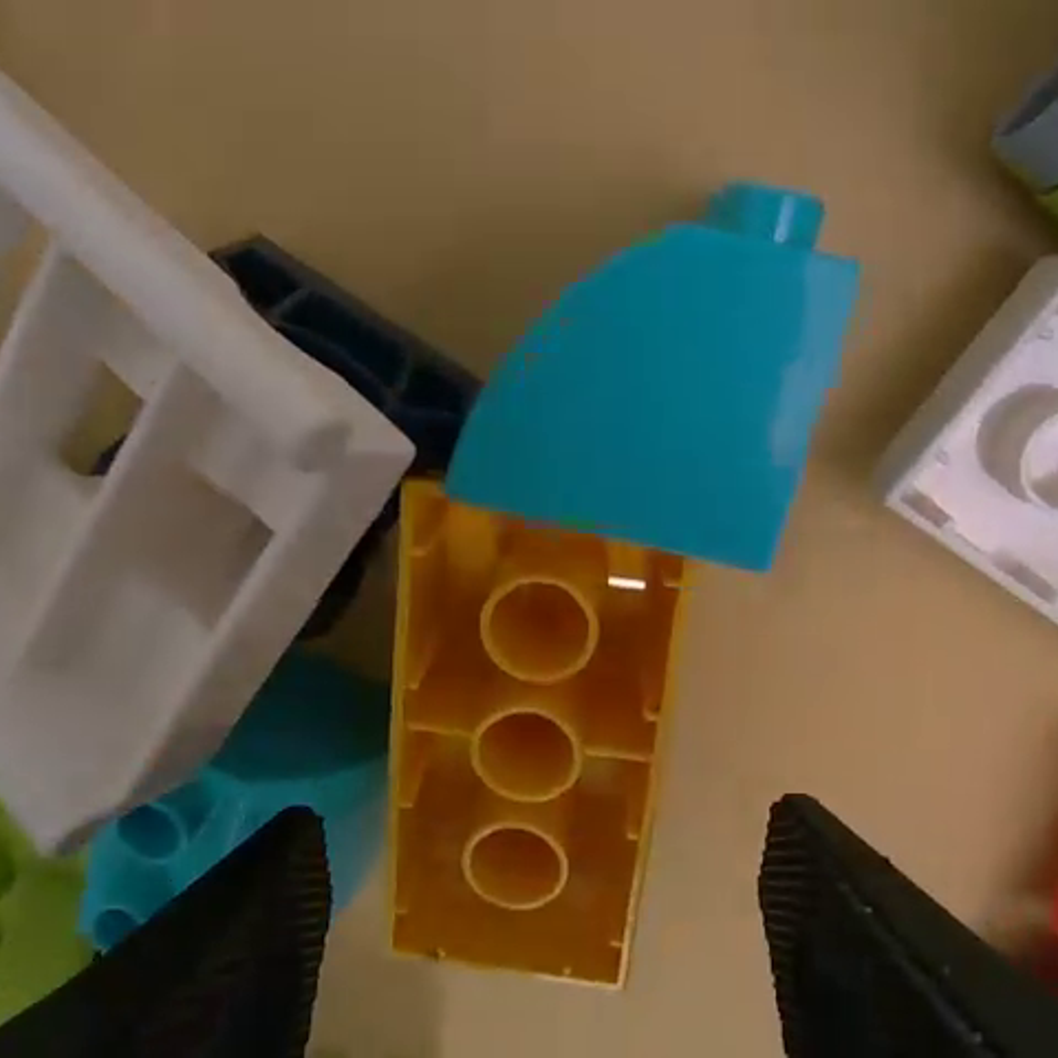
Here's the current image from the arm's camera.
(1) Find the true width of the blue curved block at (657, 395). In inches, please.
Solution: Width-wise, the blue curved block at (657, 395) comes in at 1.0in.
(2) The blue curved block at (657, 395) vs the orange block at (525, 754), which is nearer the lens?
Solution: The blue curved block at (657, 395) and the orange block at (525, 754) differ in depth, and the closer of them is the blue curved block.
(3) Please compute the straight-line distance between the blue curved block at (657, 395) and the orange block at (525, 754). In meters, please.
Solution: The actual distance between the blue curved block at (657, 395) and the orange block at (525, 754) is close to 0.050m.
